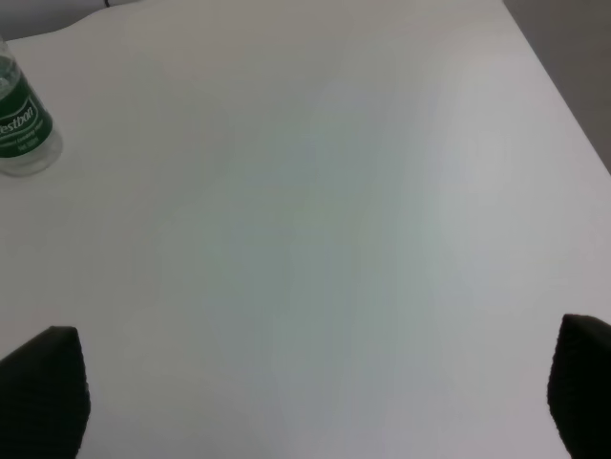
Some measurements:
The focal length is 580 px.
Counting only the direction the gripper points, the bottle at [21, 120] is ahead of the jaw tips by 28.1 centimeters.
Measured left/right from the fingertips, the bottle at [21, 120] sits 17.7 centimeters to the left.
